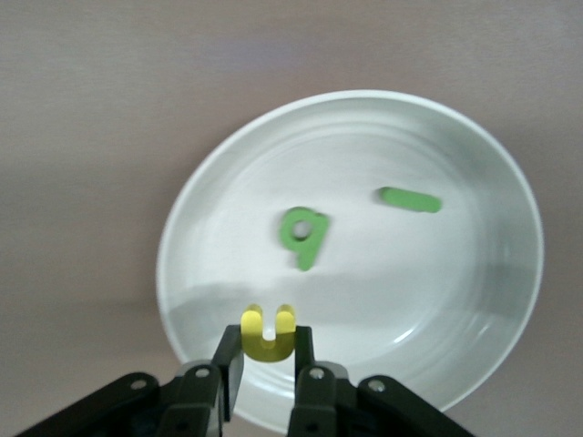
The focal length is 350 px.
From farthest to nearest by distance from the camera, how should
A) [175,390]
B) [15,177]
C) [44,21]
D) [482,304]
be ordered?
[482,304] > [15,177] > [44,21] > [175,390]

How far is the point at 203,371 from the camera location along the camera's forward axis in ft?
0.39

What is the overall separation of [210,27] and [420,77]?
4.13 inches

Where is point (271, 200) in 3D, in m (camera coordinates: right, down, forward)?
(-0.011, -0.010, 0.184)

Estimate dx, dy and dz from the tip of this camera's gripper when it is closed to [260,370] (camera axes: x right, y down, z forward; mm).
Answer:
(-9, 31, 48)

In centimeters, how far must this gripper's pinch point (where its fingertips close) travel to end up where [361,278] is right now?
6.8

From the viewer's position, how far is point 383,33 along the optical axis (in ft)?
0.56

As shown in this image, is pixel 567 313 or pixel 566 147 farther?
pixel 567 313

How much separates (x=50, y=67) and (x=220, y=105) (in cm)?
8.2

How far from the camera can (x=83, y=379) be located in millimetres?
219

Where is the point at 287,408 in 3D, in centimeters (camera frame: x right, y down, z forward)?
(-0.4, 11.5, 21.4)

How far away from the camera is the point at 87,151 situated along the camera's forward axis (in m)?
0.18

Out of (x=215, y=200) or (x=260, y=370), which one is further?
(x=260, y=370)

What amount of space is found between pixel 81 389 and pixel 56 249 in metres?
0.10

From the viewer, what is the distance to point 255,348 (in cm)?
14.9

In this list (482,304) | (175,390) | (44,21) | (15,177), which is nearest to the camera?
(175,390)

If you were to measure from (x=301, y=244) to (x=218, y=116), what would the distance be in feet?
0.26

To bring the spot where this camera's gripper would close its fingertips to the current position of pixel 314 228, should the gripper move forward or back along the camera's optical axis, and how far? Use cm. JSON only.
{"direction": "forward", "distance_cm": 2.4}

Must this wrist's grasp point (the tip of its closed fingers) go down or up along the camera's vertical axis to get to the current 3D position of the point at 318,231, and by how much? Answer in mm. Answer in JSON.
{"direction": "up", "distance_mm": 53}

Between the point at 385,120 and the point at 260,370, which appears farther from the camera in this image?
the point at 260,370

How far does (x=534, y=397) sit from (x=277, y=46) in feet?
0.90

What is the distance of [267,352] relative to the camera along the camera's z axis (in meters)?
0.15

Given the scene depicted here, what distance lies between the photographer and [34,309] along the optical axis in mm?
204

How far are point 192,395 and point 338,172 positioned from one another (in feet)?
0.40

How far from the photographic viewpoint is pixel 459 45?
172 millimetres

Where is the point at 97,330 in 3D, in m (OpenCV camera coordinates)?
(-0.118, 0.066, 0.210)

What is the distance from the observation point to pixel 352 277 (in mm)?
202
